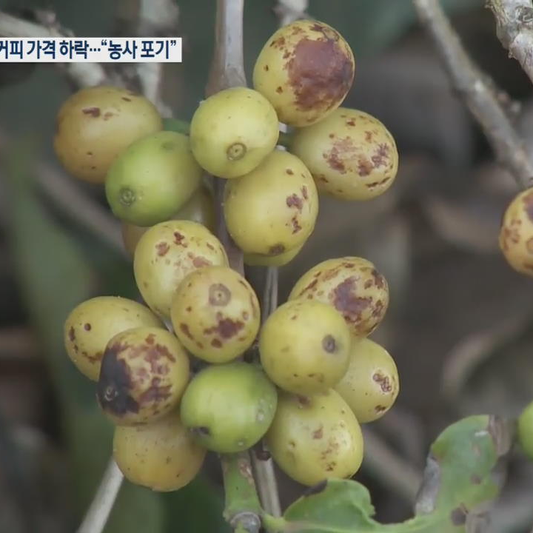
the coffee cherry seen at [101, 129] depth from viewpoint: 26 centimetres
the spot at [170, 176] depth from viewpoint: 25 centimetres
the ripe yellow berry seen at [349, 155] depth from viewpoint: 25 centimetres
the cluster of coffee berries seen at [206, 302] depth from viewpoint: 23 centimetres
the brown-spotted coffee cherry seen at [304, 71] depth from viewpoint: 25 centimetres
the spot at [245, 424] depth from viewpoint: 23 centimetres
